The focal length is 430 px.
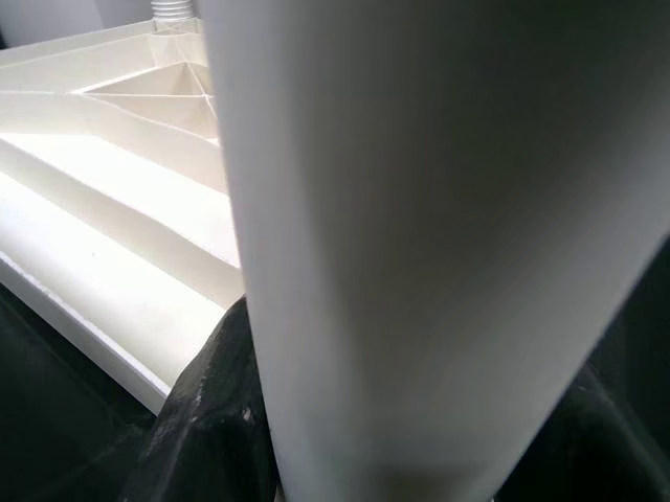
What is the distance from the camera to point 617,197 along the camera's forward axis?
0.048m

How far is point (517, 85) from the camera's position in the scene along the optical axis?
0.134ft

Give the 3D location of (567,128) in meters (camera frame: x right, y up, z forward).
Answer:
(0.024, 0.012, 0.043)

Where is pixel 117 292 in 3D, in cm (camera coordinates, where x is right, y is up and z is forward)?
(-8.4, -1.8, 16.3)

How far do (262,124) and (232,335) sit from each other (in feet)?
0.111

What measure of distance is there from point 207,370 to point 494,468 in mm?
43

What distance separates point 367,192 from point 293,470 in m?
0.043

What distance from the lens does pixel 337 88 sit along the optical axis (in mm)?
43

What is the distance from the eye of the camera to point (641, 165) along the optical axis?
0.046 metres

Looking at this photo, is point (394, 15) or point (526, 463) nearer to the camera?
point (394, 15)

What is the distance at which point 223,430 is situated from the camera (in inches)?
2.20

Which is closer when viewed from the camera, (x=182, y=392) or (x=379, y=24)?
(x=379, y=24)

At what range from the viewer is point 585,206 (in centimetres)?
4.8

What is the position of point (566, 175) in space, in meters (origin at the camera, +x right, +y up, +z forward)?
(0.025, 0.008, 0.046)

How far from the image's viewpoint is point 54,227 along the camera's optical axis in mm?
201

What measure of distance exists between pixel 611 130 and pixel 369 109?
0.99 inches

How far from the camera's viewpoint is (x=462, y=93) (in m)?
0.042

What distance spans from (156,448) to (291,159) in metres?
0.041

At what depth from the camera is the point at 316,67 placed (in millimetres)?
43
